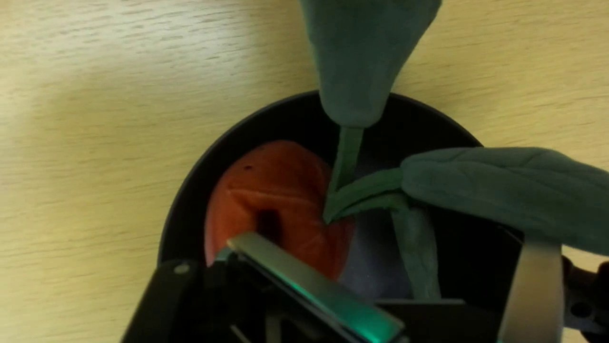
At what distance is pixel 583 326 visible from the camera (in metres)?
0.12

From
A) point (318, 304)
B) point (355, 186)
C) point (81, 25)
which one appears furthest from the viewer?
point (81, 25)

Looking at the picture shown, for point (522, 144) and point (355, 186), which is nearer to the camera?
point (355, 186)

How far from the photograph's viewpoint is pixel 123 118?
0.706ft

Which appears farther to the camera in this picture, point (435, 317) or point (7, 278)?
point (7, 278)

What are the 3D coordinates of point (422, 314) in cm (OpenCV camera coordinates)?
(3.0, 3.6, 9.0)

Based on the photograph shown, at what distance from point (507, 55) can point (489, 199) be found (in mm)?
139

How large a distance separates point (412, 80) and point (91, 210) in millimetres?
217

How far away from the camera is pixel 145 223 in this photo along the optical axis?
219mm

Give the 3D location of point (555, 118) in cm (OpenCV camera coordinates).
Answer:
(16.0, -3.5, 22.5)

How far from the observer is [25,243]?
217 millimetres

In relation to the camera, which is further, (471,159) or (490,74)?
(490,74)

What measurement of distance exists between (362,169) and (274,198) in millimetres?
76

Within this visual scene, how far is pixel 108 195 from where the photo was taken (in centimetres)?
21.7

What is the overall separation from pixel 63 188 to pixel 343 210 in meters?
0.18

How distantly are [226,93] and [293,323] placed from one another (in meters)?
0.16

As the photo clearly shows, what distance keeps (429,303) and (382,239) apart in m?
0.13

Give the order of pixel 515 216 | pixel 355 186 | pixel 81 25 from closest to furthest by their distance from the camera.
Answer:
pixel 515 216 → pixel 355 186 → pixel 81 25

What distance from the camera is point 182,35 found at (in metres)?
0.21

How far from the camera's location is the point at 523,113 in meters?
0.22

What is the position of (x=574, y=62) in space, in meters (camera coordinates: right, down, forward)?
(0.172, -0.071, 0.223)

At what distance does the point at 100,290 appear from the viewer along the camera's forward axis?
0.22 meters

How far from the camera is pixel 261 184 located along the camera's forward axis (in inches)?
6.30
